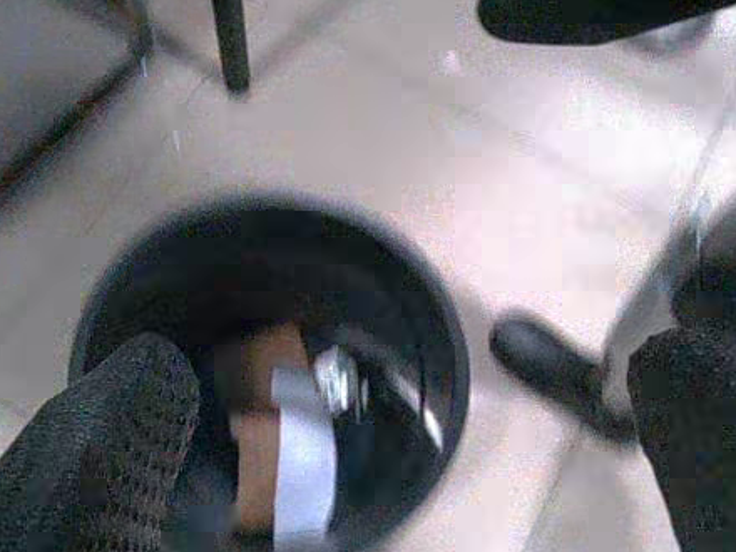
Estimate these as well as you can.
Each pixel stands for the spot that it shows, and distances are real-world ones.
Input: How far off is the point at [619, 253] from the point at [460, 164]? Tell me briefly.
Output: Looks like 21.7cm.
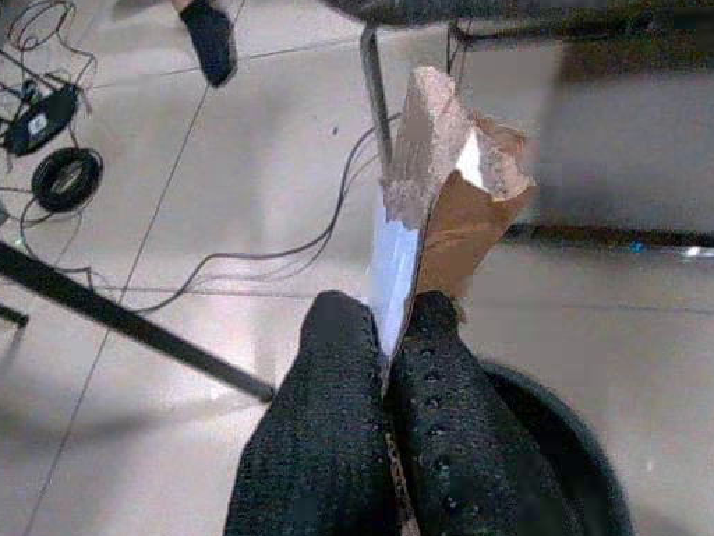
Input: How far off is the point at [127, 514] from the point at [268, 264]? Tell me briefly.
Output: Looks like 43.2cm.
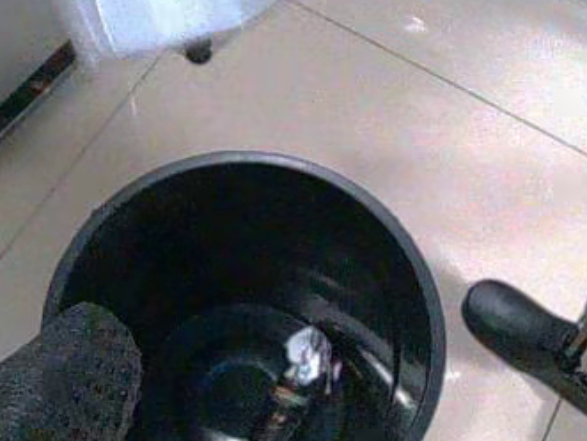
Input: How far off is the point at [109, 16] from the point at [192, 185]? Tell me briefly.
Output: Looks like 27.4cm.
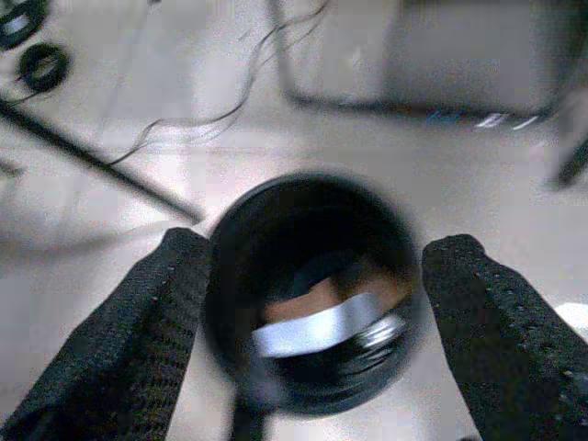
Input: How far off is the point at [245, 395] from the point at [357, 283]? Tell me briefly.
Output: Looks like 28.2cm.
